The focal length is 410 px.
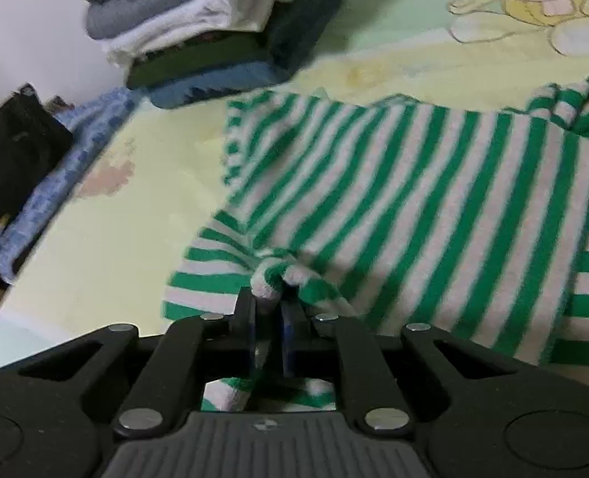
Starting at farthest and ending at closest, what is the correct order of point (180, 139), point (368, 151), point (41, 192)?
point (41, 192) → point (180, 139) → point (368, 151)

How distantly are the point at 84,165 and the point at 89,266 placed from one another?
0.349 m

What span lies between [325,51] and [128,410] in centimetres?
38.9

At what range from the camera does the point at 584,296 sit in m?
0.136

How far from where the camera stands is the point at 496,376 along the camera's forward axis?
0.233 feet

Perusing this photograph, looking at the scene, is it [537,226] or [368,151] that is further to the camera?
[368,151]

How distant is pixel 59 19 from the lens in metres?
0.721

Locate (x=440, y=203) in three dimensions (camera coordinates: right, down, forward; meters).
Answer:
(0.065, -0.015, 0.178)

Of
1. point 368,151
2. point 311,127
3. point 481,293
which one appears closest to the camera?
point 481,293

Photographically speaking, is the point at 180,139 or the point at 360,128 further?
the point at 180,139

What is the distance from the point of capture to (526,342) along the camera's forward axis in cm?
13.5

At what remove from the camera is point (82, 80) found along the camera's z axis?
2.875ft

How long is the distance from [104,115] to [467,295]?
0.715m

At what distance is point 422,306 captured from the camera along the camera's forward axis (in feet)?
0.521

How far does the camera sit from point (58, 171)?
63.5 cm

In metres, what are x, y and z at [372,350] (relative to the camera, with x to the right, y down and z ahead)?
(0.016, 0.023, 0.083)

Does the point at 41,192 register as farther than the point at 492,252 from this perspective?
Yes

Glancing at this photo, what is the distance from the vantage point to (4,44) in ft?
2.770

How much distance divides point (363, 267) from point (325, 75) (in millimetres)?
234

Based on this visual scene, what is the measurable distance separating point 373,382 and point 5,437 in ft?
0.198

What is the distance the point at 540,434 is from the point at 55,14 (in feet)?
3.277

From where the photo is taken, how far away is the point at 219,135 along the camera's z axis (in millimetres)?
380

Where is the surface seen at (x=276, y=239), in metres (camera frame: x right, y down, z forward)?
(-0.009, 0.000, 0.213)
